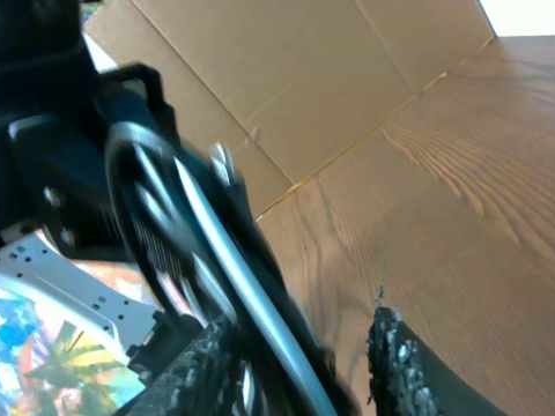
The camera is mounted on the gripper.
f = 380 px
> Which is nearest the camera out of pixel (x=406, y=101) and pixel (x=480, y=156)?
Pixel (x=480, y=156), by the look of it.
> Is the camera more than 42cm away from pixel (x=390, y=86)? Return a boolean.
true
> With pixel (x=243, y=91) as zero, what's the depth of pixel (x=46, y=332)? Give it in cm.
Roughly 27.3cm.
> nearer the camera? pixel (x=16, y=207) or pixel (x=309, y=59)
That's pixel (x=16, y=207).
